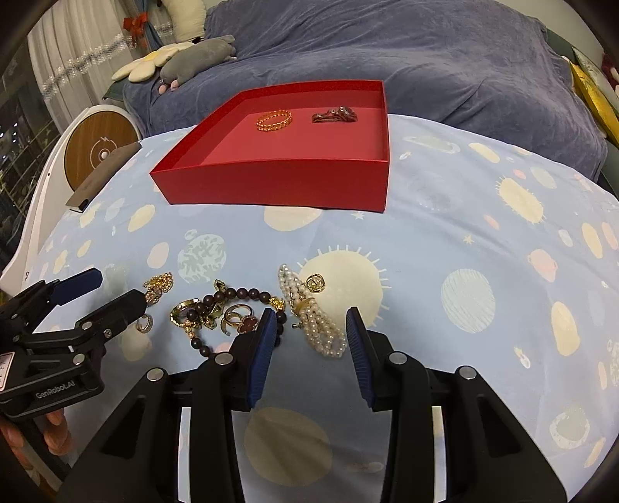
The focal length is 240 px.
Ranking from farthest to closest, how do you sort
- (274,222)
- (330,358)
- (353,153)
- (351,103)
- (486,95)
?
(486,95) > (351,103) > (353,153) > (274,222) > (330,358)

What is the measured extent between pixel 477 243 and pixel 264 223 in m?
0.180

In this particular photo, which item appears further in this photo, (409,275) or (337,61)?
(337,61)

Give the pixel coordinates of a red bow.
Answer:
(136, 24)

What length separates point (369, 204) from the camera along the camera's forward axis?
18.5 centimetres

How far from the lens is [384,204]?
18.0cm

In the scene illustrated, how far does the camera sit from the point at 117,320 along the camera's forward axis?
0.316 ft

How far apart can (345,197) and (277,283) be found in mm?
85

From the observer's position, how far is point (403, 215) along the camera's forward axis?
18.5 cm

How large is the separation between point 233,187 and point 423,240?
168 mm

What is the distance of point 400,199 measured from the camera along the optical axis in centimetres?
19.5

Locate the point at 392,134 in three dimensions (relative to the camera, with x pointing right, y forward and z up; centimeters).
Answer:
(10.3, 25.9, 14.5)

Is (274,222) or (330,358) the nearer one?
(330,358)

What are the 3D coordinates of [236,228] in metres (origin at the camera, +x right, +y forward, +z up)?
(-0.064, 0.204, 0.020)

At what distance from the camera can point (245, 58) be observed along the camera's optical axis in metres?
0.846

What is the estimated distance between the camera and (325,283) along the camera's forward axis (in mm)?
161

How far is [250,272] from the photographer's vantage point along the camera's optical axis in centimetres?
17.5

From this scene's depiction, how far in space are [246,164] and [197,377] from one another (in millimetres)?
158
